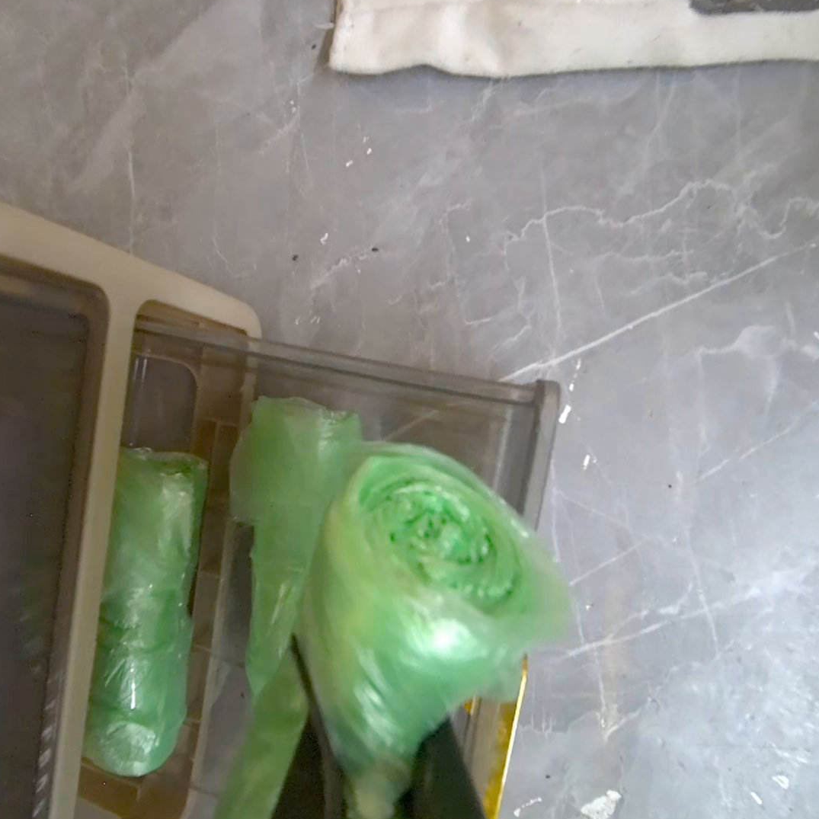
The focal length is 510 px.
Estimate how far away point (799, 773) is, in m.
0.167
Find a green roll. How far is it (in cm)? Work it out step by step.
Pixel: (145, 626)
Edges: (128, 775), (169, 453)
Span in pixels = √((169 − 128)² + (775 − 453)²) = 325 px
Actual span ≈ 10.3 cm
Distance from the camera = focal length × actual span / span in pixels = 510 × 10.3 / 325 = 16.2 cm
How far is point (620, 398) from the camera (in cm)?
17.8
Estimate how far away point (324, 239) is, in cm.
20.4
